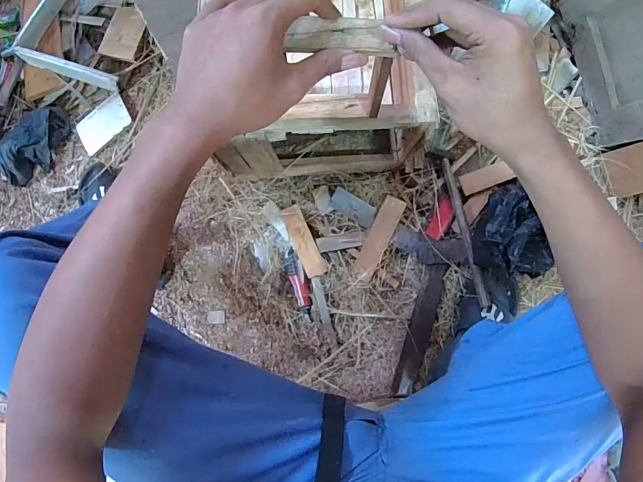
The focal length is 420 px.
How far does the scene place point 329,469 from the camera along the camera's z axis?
14.79 inches

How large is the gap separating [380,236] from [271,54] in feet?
1.575

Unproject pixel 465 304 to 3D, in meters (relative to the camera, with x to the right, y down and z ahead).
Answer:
(0.249, 0.110, 0.697)

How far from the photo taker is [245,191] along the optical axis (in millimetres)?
737

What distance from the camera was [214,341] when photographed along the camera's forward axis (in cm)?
75.6

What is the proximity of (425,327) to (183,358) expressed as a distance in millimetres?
465

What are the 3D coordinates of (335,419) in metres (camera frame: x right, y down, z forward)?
(0.013, 0.190, 0.421)

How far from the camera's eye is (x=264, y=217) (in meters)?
0.724

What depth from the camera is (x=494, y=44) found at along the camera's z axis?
21.5cm

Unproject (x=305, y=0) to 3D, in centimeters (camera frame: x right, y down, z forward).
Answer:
(-1.4, -16.0, 24.8)

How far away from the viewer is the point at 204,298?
0.767 metres

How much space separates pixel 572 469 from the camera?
0.331 m

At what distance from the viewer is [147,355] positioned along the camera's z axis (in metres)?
0.356

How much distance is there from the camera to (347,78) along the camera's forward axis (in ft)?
1.635

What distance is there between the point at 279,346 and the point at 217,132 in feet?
1.826
